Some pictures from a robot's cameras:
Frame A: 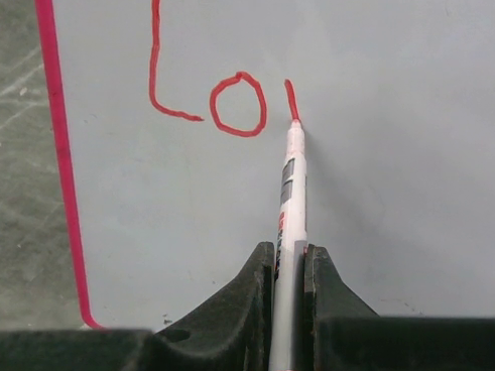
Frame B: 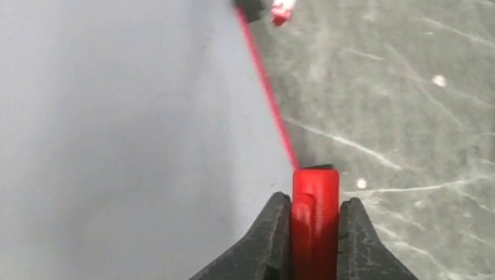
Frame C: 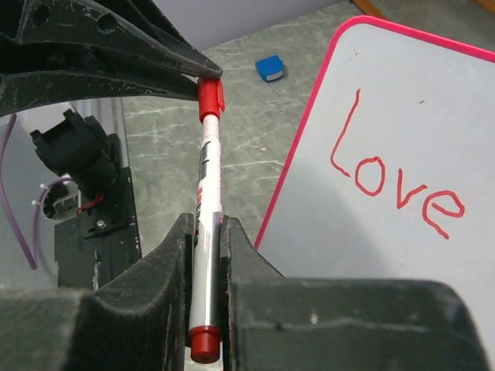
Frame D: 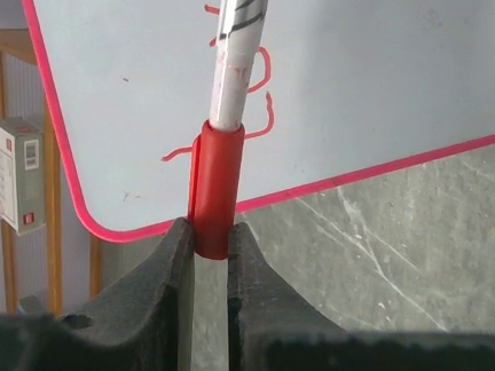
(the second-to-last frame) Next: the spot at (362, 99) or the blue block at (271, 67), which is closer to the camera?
The spot at (362, 99)

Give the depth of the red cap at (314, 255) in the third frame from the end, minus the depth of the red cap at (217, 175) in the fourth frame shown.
-25 mm

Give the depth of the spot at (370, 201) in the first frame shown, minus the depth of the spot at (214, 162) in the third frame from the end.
-107 mm

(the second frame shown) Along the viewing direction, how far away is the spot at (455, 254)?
387 mm

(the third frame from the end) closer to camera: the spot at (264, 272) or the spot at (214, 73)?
The spot at (264, 272)

